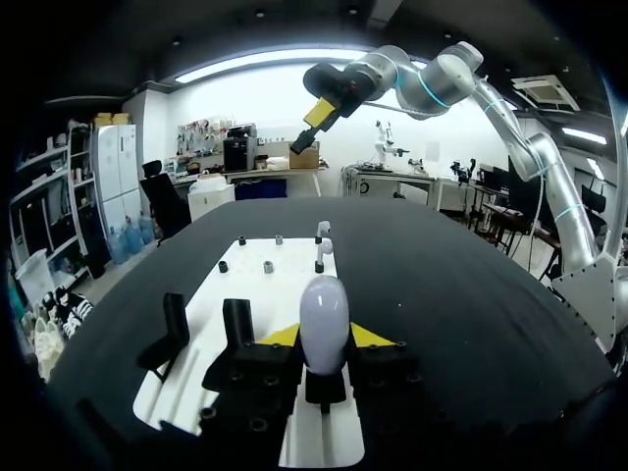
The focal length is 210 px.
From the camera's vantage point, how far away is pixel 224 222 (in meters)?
0.442

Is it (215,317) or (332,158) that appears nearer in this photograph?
(215,317)

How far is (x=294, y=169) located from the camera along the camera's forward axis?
228.7 cm

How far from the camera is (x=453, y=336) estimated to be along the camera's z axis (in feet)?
0.504

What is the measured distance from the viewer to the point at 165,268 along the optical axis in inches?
9.73

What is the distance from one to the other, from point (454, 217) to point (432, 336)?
3797mm

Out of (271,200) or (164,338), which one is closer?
(164,338)

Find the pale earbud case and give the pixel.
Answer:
(324, 312)

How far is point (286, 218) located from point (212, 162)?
313.7cm

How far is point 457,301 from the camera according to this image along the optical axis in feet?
0.647

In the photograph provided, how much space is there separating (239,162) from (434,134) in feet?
9.735

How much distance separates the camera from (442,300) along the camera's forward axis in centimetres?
20.2

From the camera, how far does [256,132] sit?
245.8 cm

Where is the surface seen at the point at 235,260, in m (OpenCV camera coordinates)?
(-0.126, 0.018, 0.260)

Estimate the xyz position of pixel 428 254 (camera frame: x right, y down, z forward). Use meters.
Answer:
(0.159, 0.012, 0.303)

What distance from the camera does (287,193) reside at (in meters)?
3.047

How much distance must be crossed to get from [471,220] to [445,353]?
2964mm

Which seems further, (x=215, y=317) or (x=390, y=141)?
(x=390, y=141)
